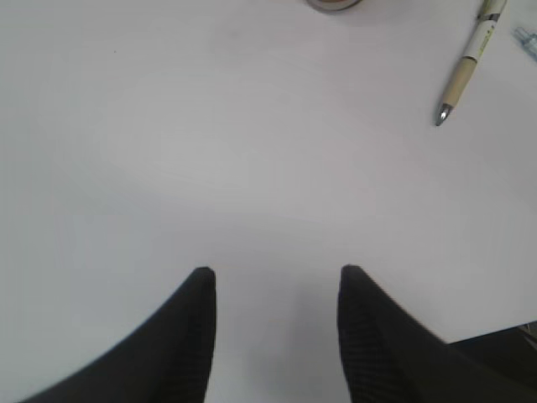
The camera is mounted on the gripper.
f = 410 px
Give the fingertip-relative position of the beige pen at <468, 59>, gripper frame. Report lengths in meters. 0.143 m to the right, 0.051 m up and 0.219 m forward.
